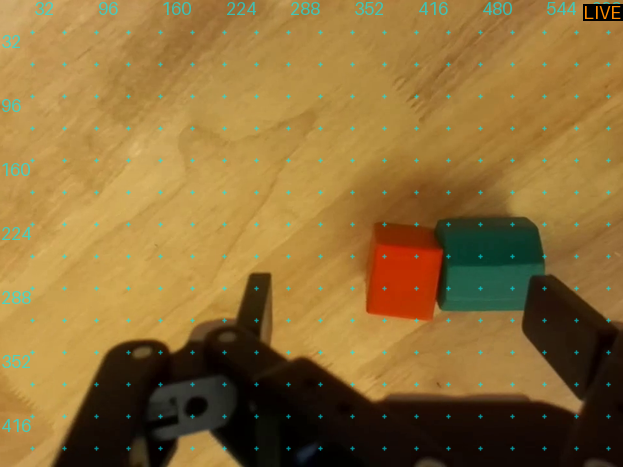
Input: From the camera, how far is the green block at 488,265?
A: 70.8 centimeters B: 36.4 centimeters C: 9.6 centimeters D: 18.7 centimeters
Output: D
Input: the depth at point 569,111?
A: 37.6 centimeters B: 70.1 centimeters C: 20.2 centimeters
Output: C
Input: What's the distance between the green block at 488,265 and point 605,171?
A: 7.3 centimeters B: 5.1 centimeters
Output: A
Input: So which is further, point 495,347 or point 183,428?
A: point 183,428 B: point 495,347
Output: B
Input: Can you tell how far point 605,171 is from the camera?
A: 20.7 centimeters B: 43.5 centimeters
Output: A
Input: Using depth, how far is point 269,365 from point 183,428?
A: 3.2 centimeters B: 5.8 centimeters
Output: A
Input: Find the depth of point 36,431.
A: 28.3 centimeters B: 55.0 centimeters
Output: A
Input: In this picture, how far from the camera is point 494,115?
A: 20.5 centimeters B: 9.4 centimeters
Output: A
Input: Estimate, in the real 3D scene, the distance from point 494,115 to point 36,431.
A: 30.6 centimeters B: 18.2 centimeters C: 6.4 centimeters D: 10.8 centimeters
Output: A
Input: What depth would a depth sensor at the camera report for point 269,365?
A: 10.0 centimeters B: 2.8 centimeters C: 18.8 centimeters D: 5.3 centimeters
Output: A
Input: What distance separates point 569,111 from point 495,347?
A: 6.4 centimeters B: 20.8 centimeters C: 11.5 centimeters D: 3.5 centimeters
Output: C
